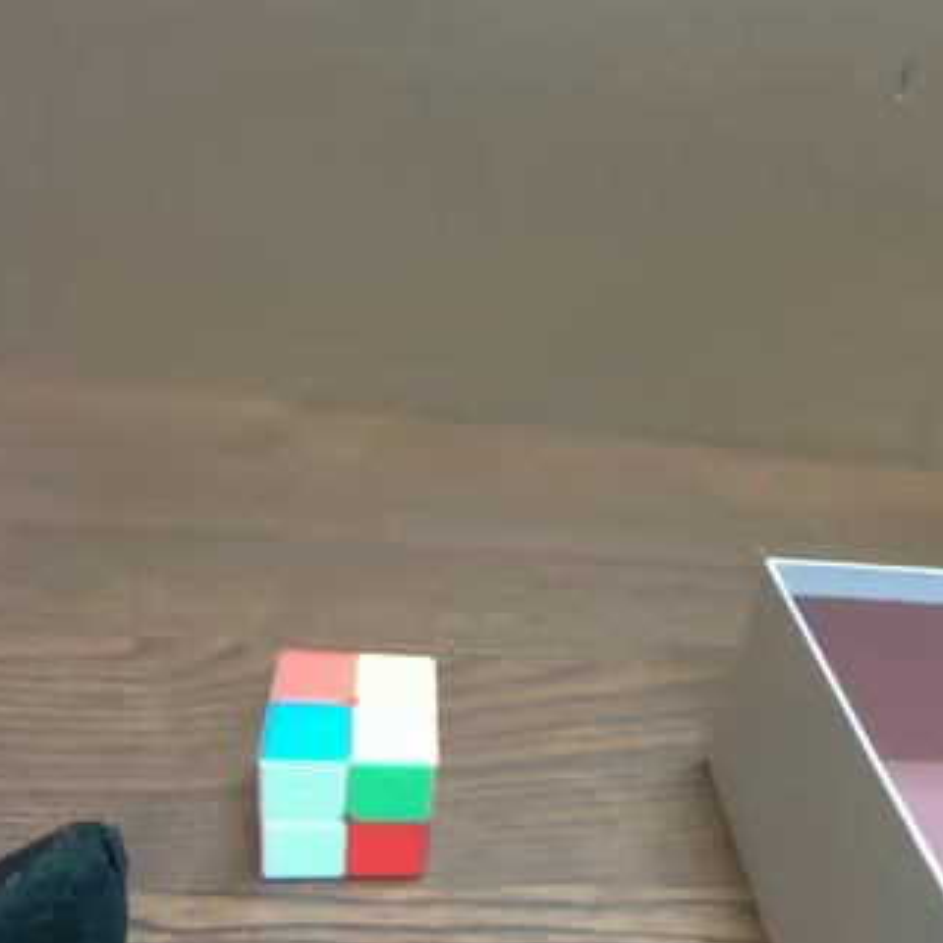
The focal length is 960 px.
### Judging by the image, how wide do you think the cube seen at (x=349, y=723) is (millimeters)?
48 millimeters

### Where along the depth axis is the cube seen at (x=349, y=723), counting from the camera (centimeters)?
28.2 centimeters

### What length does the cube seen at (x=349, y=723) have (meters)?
0.068 meters

